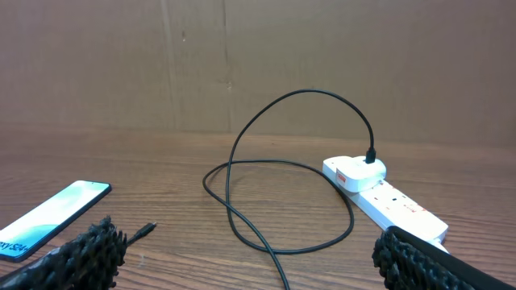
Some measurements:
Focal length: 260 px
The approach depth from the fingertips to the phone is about 7.4 inches.
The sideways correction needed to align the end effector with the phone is 12.0 inches left.
